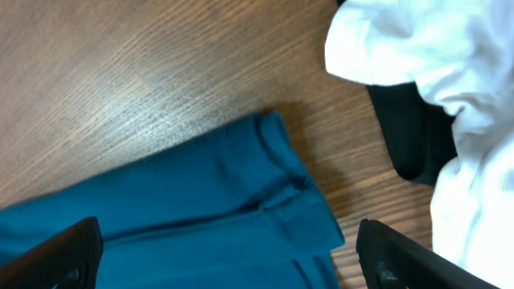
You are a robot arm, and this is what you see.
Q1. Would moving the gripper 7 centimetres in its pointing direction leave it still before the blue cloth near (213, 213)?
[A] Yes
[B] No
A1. A

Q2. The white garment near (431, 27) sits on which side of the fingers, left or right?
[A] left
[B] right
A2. B

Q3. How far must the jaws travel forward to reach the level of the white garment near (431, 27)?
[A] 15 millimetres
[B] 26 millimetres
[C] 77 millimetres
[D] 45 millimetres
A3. D

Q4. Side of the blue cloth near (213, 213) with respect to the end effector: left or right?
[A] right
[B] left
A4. B

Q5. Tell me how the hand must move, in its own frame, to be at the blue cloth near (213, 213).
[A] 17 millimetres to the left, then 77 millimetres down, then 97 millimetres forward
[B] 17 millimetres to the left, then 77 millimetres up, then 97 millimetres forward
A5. A

